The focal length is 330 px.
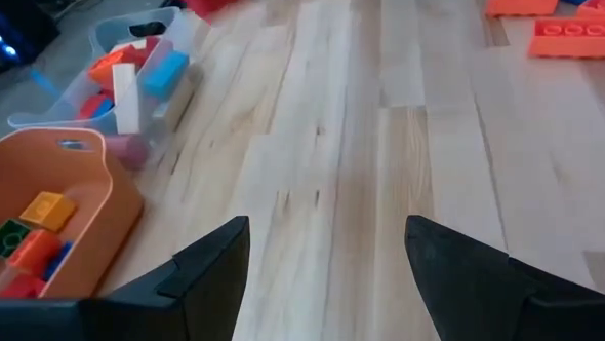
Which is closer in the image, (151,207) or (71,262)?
(71,262)

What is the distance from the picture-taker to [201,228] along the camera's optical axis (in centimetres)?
29.4

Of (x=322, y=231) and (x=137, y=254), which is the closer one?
(x=322, y=231)

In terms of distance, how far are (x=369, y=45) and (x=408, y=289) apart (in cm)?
29.0

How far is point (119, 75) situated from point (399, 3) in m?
0.36

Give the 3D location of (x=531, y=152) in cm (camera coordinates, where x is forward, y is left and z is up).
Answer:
(26.7, -18.3, 1.4)

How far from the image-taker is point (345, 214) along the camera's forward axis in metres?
0.27

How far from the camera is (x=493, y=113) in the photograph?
0.30 meters

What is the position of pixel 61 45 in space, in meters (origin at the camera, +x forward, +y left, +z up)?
(2.870, 2.131, 1.098)

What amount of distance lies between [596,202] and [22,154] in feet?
1.61

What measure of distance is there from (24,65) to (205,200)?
11.561 ft

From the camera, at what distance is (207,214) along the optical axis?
30.2 centimetres

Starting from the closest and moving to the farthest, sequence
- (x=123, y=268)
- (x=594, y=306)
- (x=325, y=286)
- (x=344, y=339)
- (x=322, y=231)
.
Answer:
(x=594, y=306), (x=344, y=339), (x=325, y=286), (x=322, y=231), (x=123, y=268)

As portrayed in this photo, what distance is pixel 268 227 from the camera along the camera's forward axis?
279 millimetres

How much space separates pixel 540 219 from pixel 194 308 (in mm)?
255

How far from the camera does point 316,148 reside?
1.052ft

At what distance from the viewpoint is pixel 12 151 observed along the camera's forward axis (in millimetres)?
313

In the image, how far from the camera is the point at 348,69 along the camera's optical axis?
0.38m

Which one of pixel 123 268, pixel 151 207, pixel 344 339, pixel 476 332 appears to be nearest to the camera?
pixel 476 332

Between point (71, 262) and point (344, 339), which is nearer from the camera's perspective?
point (344, 339)

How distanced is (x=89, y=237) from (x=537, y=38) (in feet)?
1.41

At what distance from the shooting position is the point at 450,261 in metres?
0.08

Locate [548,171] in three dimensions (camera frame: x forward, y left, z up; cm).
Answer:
(25.4, -18.7, 0.0)
